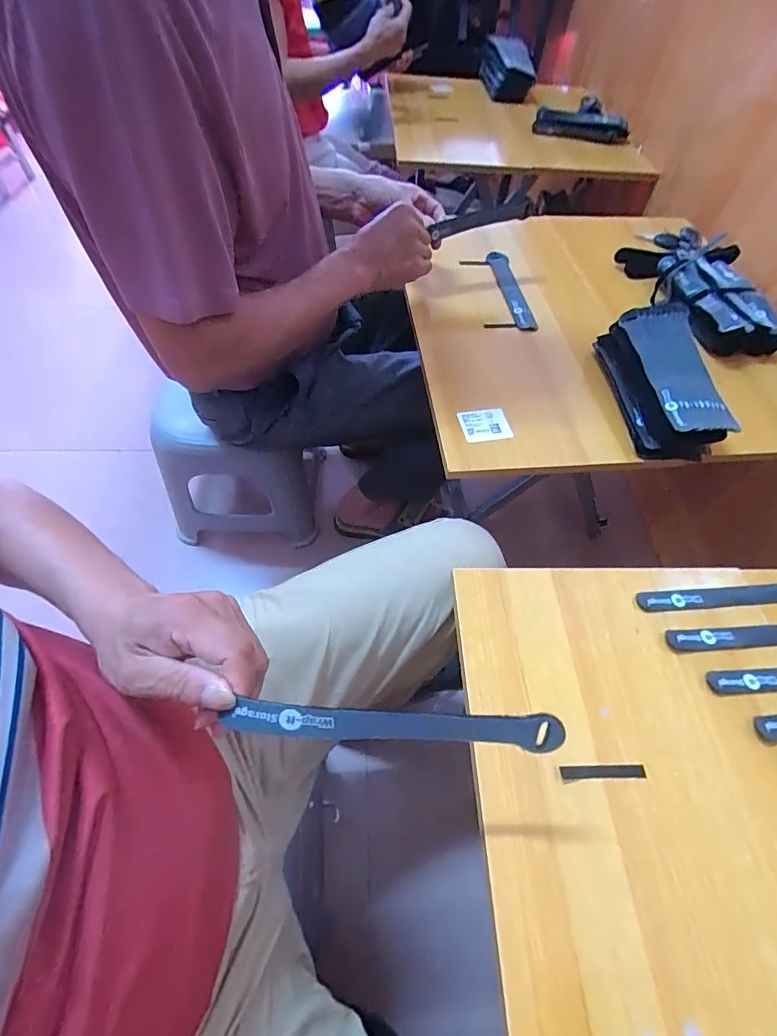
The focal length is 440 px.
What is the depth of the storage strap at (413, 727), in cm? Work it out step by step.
Opposite edges: (220, 718), (564, 734)
Real size ~ 19.7 cm
Size in the image = sqrt((564 - 220)**2 + (734 - 718)**2) = 344 px
Depth = focal length * real size / size in the image = 440 * 19.7 / 344 = 25.2 cm
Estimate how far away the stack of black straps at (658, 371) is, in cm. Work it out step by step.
Opposite edges: (629, 310), (698, 459)
Real size ~ 20.6 cm
Size in the image = sqrt((698 - 629)**2 + (459 - 310)**2) = 164 px
Depth = focal length * real size / size in the image = 440 * 20.6 / 164 = 55.3 cm
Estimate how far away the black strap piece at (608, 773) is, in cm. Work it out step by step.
Opposite edges: (559, 773), (645, 771)
Real size ~ 6.6 cm
Size in the image = sqrt((645 - 559)**2 + (773 - 771)**2) = 86 px
Depth = focal length * real size / size in the image = 440 * 6.6 / 86 = 33.8 cm
